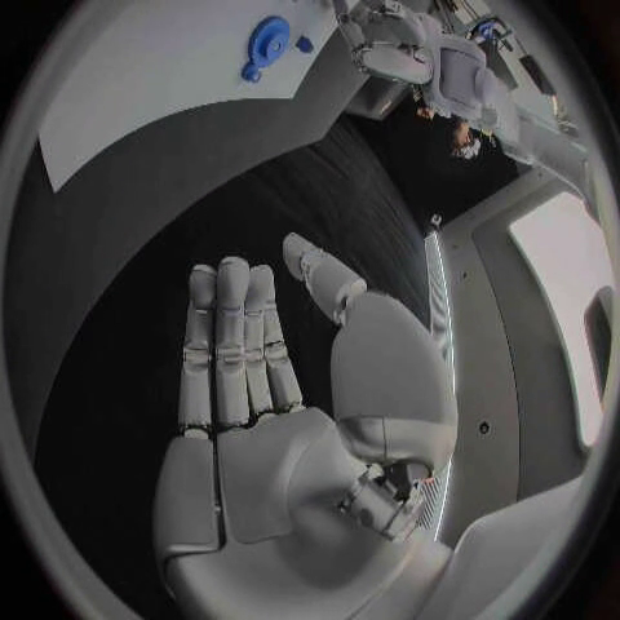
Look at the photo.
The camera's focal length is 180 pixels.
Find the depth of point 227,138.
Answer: 0.218 metres
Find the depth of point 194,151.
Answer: 0.177 metres
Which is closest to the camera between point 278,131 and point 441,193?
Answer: point 278,131
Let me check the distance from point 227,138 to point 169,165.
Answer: 0.111 metres
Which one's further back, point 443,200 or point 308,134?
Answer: point 443,200
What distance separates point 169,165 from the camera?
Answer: 0.155 metres
